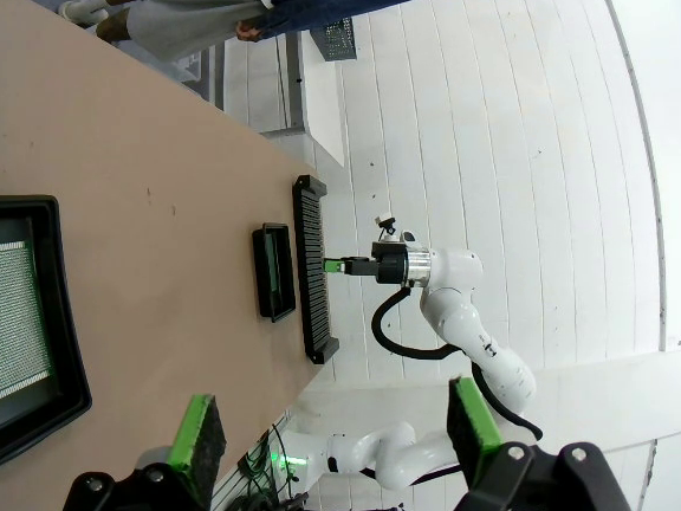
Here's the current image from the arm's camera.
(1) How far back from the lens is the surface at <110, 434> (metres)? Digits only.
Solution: 0.373
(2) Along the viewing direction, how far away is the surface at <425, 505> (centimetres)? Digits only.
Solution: 221.0
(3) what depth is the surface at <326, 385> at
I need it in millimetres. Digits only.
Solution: 2306
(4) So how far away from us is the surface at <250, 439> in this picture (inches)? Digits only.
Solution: 27.3
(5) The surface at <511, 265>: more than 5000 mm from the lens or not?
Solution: No
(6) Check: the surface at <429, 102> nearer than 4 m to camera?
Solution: Yes
